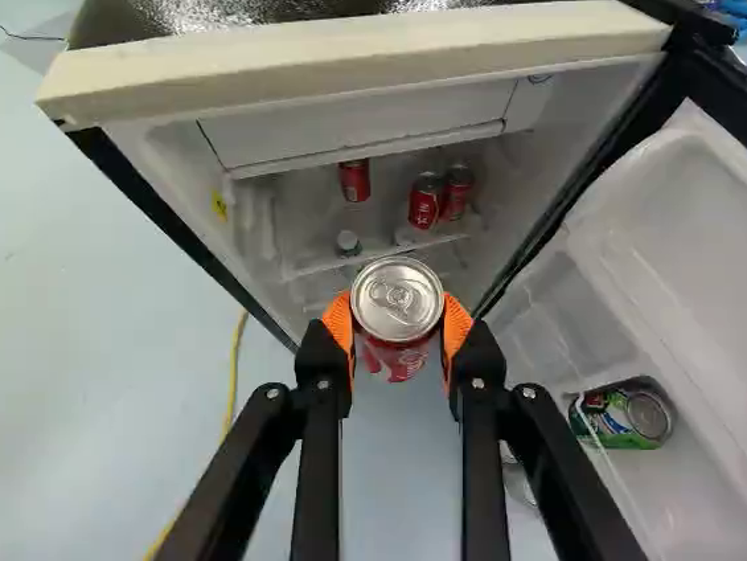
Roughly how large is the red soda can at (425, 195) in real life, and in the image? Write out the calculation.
Physical size ~ 10.3 cm
Edges: (422, 228), (429, 171)
Size in pixels = sqrt((429 - 422)**2 + (228 - 171)**2) = 57 px
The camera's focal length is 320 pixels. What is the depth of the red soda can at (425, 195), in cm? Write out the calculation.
Depth = focal length * physical size / size in pixels = 320 * 10.3 / 57 = 57.8 cm
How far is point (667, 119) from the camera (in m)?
0.272
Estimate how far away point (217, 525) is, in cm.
8.2
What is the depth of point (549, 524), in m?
0.099
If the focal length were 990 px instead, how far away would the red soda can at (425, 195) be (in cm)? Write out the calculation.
Depth = focal length * physical size / size in pixels = 990 * 10.3 / 57 = 178.9 cm
